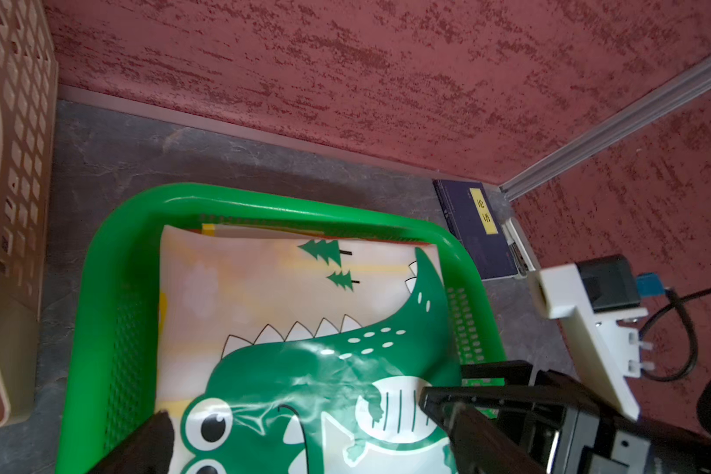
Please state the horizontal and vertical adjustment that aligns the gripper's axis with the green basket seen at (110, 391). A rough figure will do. left 12 centimetres, down 5 centimetres
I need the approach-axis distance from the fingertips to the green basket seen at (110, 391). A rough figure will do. 6 centimetres
